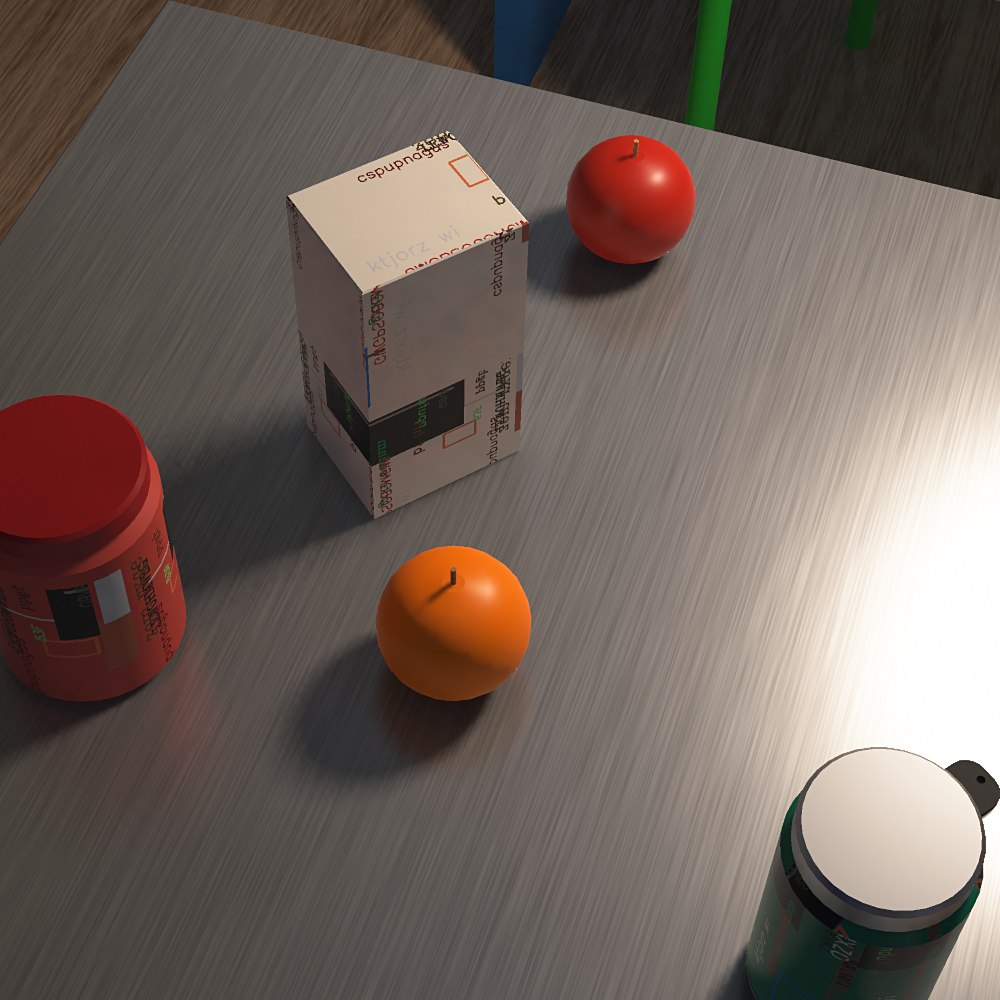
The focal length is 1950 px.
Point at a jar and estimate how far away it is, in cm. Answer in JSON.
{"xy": [867, 882], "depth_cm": 68.5}
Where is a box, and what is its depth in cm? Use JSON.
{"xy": [410, 319], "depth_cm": 84.7}
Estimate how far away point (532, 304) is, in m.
1.031
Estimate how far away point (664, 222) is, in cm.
100.9
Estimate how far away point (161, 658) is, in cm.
87.8
